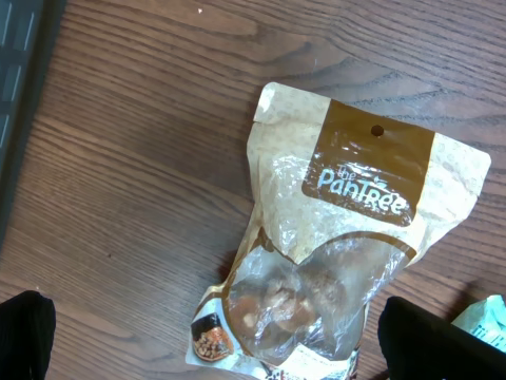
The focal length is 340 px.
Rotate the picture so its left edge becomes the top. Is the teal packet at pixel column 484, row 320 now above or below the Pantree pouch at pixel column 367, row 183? below
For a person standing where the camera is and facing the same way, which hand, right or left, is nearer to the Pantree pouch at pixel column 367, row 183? right
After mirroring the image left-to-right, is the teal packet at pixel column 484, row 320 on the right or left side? left
